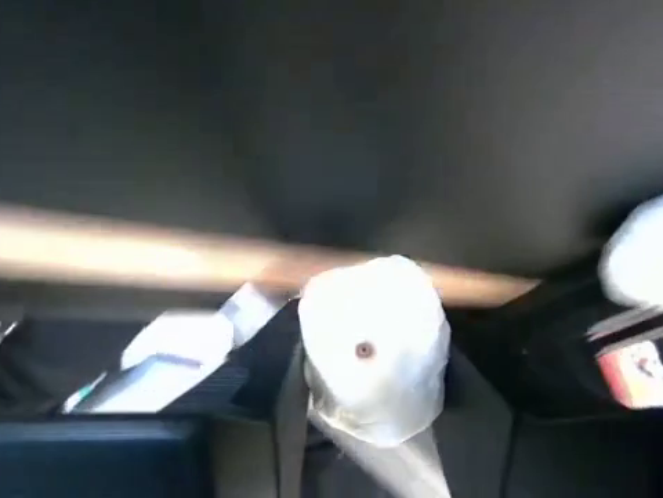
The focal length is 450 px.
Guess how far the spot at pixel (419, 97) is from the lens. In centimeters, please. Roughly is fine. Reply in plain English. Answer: The range from the camera to the spot at pixel (419, 97) is 7 centimeters.
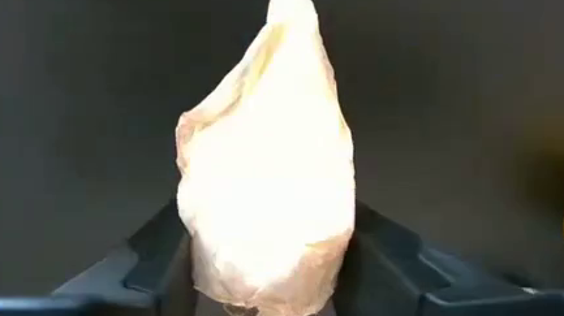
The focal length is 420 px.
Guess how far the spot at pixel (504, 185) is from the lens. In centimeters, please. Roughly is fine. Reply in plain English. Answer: The range from the camera to the spot at pixel (504, 185) is 16 centimeters.
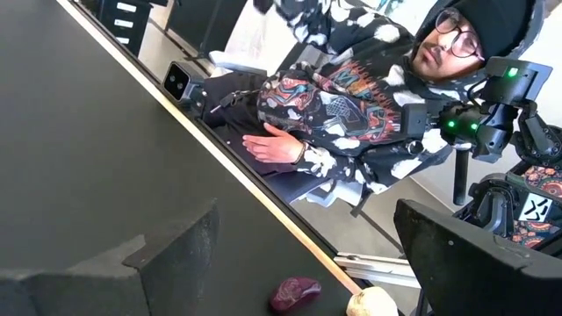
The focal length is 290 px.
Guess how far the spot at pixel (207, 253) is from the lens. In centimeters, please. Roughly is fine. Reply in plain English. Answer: The range from the camera to the spot at pixel (207, 253) is 9 centimeters.
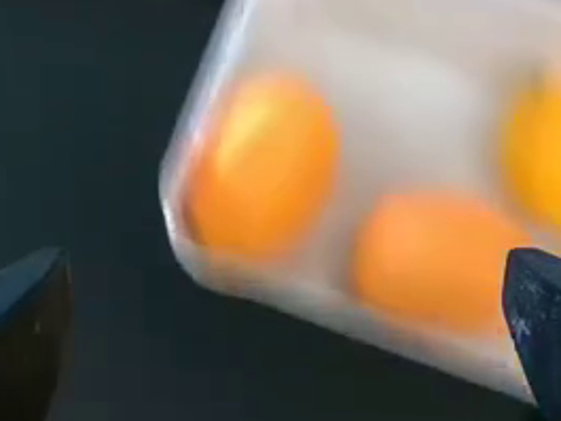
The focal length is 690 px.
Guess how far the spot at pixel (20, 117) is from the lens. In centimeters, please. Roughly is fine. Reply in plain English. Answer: The range from the camera to the spot at pixel (20, 117) is 31 centimeters.
